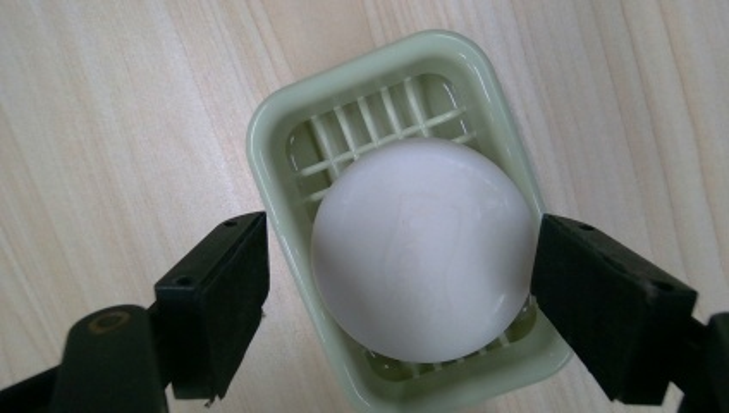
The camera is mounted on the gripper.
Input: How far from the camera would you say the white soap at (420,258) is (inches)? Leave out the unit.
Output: 4.0
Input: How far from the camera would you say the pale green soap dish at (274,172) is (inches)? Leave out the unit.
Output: 4.8
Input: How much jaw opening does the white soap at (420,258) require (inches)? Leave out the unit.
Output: 2.3
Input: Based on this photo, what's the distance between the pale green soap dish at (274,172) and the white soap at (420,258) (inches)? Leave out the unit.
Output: 2.2
